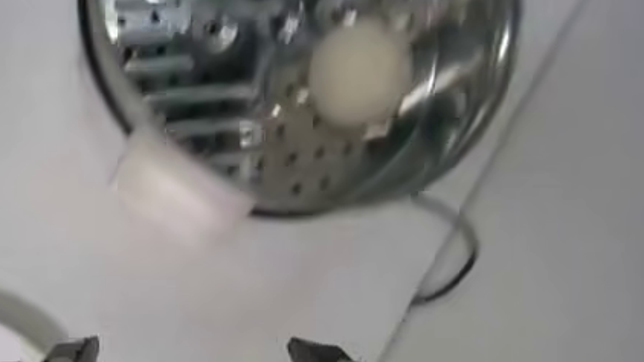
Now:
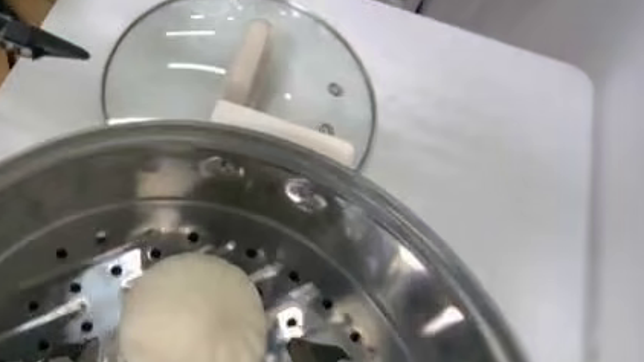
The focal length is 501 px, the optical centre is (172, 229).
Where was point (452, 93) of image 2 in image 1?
out of view
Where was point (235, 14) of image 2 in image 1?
out of view
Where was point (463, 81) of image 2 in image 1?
out of view
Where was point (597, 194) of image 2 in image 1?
[577, 6]
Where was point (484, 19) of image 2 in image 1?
out of view
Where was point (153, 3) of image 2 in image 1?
out of view
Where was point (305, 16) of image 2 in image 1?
out of view
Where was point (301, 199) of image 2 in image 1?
out of view
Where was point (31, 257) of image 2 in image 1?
out of view
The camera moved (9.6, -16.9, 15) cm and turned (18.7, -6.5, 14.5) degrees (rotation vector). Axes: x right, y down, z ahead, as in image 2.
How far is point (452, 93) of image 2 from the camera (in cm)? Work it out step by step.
Match in image 1: out of view, so can't triangulate
Depth ≈ 54.3 cm
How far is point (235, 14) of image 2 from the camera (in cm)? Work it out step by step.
Match in image 1: out of view, so can't triangulate
Depth ≈ 56.2 cm
